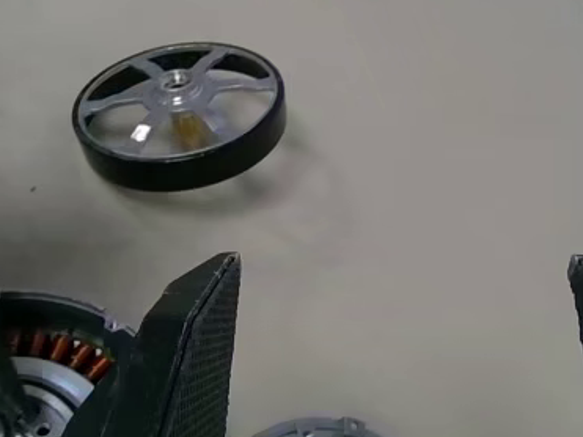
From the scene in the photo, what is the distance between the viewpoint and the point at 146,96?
199mm

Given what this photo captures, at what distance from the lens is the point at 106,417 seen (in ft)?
0.228

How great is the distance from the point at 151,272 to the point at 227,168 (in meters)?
0.037

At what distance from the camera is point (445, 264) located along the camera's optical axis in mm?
206

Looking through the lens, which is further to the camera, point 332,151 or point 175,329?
point 332,151

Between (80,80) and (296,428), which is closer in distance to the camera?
(296,428)

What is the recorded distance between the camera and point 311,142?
23.5 centimetres

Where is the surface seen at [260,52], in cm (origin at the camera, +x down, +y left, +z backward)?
(-7.3, 1.4, -27.0)

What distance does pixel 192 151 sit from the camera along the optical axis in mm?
178

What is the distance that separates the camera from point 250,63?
0.219m

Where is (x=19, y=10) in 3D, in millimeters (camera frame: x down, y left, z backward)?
(-85, 110, -252)

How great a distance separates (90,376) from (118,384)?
0.076 m

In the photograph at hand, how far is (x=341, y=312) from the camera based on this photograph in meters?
0.184

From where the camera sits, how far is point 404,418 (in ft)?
0.522

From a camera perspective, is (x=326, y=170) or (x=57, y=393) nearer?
(x=57, y=393)

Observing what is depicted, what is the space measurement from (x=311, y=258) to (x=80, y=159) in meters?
0.081

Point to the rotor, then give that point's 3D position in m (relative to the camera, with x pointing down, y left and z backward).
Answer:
(178, 112), at (-0.033, 0.035, -0.193)
